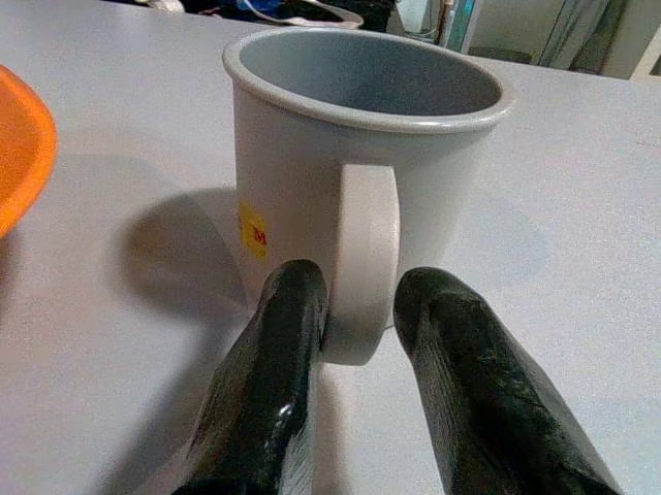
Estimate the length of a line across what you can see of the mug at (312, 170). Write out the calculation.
Physical size ~ 7.5 cm
Opposite edges: (235, 135), (448, 233)
Size in pixels = sqrt((448 - 235)**2 + (233 - 135)**2) = 234 px
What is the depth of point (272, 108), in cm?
10.6
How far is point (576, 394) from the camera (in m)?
0.14
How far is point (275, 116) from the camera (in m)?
0.11
